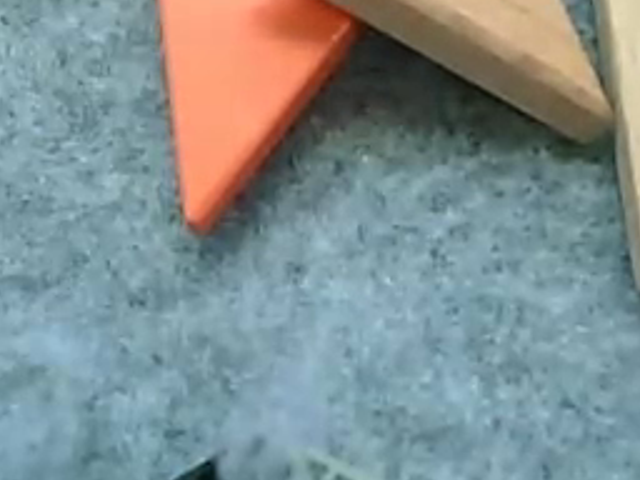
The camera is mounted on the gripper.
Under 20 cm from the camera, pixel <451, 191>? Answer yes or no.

yes

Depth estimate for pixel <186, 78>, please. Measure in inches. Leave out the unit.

5.2

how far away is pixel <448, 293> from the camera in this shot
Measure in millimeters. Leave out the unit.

133

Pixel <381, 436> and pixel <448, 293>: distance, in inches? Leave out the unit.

0.7

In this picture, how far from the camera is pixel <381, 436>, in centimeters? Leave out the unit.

13.1

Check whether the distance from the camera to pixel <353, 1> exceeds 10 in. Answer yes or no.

no

